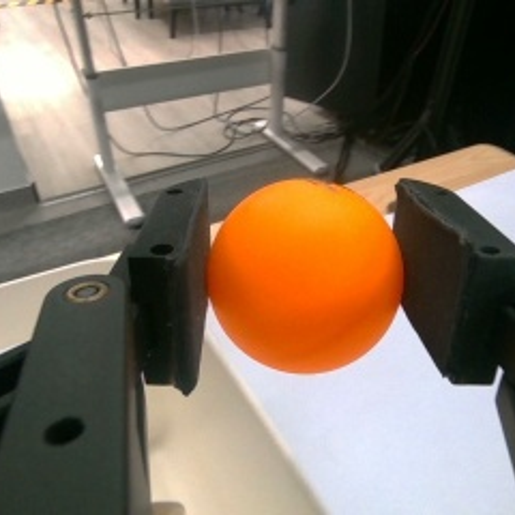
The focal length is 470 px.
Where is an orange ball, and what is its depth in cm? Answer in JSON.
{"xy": [305, 258], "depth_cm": 9.4}
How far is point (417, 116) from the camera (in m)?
1.774
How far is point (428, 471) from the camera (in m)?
0.297
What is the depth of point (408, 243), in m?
0.105
